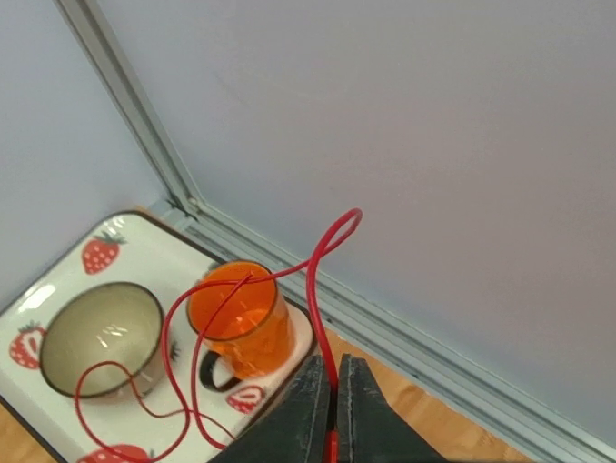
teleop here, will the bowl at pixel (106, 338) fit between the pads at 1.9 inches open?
No
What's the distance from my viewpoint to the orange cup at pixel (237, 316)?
About 58.2 centimeters
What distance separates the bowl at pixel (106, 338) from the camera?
About 60.8 centimeters
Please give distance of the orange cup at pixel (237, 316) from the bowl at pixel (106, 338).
About 14.5 centimeters
